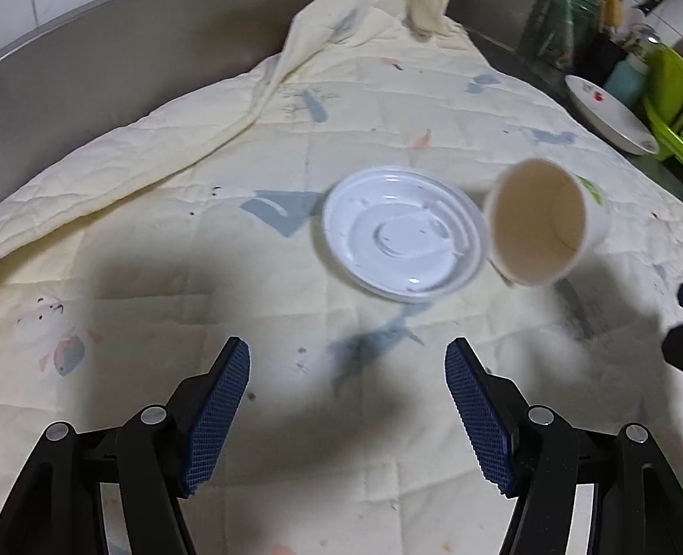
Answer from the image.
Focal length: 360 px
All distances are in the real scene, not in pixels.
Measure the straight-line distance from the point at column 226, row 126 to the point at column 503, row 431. 236 mm
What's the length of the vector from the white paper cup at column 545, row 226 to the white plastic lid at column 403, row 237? 85 mm
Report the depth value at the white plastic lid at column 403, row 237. 211 mm
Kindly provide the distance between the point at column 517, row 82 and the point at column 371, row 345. 408 mm
